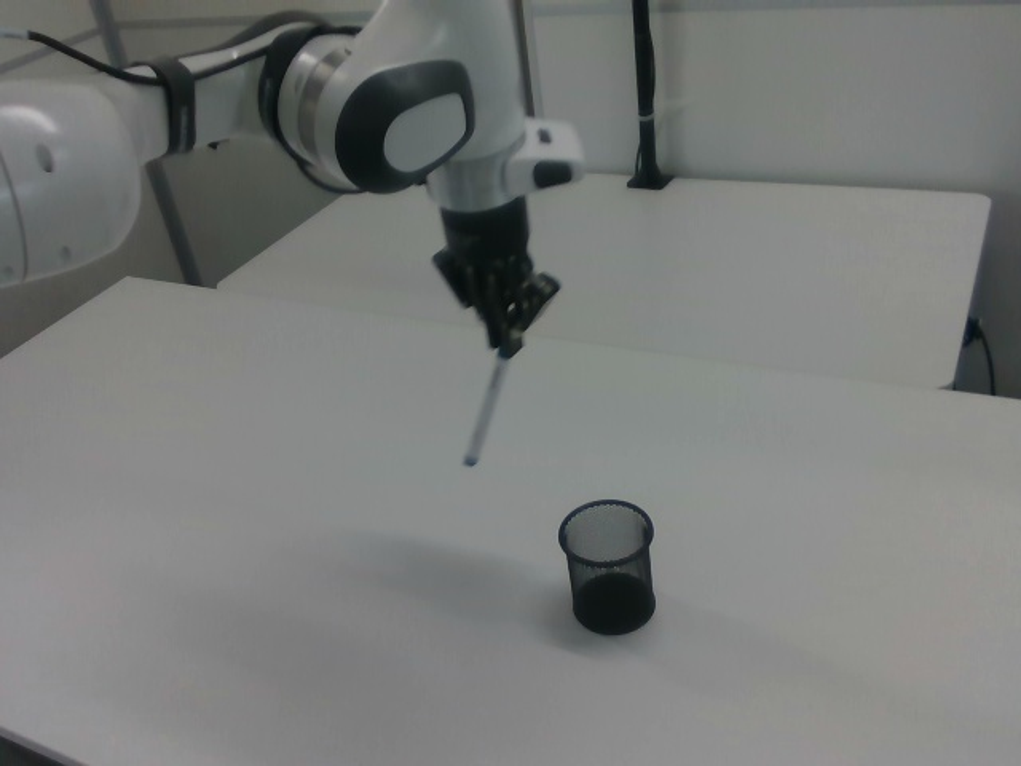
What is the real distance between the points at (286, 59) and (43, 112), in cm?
21.9
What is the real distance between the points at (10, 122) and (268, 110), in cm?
23.2
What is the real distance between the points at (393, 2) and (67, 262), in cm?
29.1
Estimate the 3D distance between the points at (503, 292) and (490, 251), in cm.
5.9
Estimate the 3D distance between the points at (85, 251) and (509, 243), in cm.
36.2
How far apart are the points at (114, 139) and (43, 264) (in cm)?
8.0
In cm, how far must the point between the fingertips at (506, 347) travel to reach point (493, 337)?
1.8
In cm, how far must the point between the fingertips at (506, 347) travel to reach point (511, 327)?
4.1
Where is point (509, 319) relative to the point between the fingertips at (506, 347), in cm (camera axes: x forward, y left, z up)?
-4.9, -0.3, 2.3
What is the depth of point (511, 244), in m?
0.822
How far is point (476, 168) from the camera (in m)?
0.756
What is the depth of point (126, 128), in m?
0.561
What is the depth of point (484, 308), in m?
0.902
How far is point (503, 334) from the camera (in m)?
0.910
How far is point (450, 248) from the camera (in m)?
0.835
